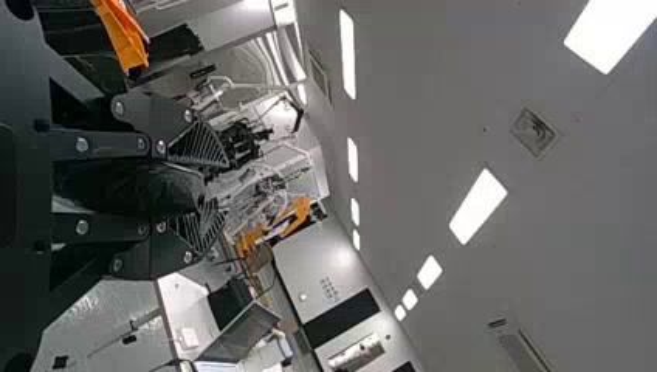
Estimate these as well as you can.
Say which is more distant from the camera: the surface at (340, 219) or the surface at (557, 17).
[A] the surface at (557, 17) [B] the surface at (340, 219)
B

nearer the camera? the surface at (603, 175) or the surface at (335, 237)
[A] the surface at (603, 175) [B] the surface at (335, 237)
A

Is distance camera to the surface at (552, 337) smaller than 1 metre?
[A] No [B] Yes
A

